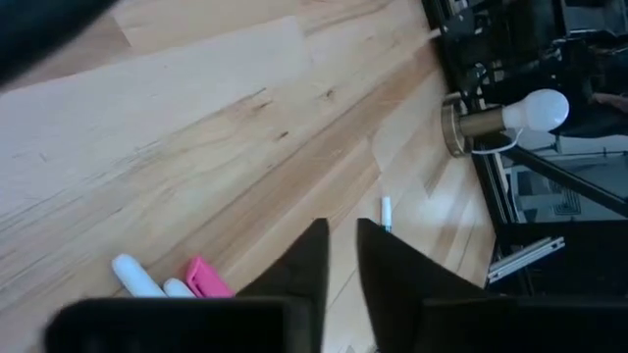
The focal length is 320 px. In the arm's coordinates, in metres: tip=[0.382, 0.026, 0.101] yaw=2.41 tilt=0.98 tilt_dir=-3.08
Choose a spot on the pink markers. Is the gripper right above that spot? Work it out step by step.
Pink markers: at (211, 281)
Where the gripper would land: (195, 250)
Error right in the image ≈ 0.008 m
Error up in the image ≈ -0.017 m
Image right, in the arm's axes = (cos(yaw), sin(yaw)) = (cos(2.41), sin(2.41)) = (-0.744, 0.668)
Image up, in the arm's axes = (-sin(yaw), cos(yaw)) = (-0.668, -0.744)
Move = error right × image right + error up × image up = 0.008 × (-0.744, 0.668) + (-0.017) × (-0.668, -0.744) = (0.005, 0.018) m
Goal = tip + move = (0.382, 0.026) + (0.005, 0.018) = (0.387, 0.044) m
Length of the move = √(0.005² + 0.018²) = 0.019 m
Lined up (within 0.02 m)? 0.019 < 0.02, so yes
